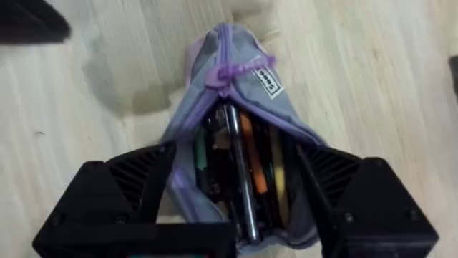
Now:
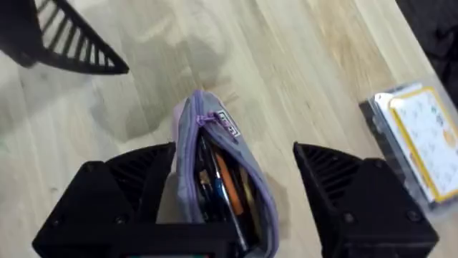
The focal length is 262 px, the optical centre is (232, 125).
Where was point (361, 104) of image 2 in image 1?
[451, 59]
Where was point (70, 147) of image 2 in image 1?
[58, 83]
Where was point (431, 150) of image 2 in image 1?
out of view
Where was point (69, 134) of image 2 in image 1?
[57, 66]
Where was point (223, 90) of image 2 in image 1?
[260, 22]
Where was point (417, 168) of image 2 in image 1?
out of view
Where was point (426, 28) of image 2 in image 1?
out of view
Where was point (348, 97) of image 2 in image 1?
[435, 47]
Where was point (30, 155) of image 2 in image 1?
[10, 89]
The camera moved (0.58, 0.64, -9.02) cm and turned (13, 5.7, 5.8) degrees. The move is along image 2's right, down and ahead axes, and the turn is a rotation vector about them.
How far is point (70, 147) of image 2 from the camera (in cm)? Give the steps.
Same point in image 1: (58, 83)
Lens distortion: small
With the camera's turn undone = (58, 83) rotated by (-13, -5.7, -5.8) degrees = (18, 162)
Disparity in x = 18 - 70 = -52 px
Pixels from centre = 18 - 232 = -214 px
Depth = (focal length * move right - pixels from centre * move ahead) / disparity = (262 * 0.58 - (-214) * (-9.02)) / (-52) = (151.96 - 1930.28) / (-52) = -1778.32 / (-52) = 34.2 cm
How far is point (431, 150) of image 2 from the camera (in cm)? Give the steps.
Same point in image 1: out of view, so can't triangulate
Depth by eye ≈ 38.6 cm
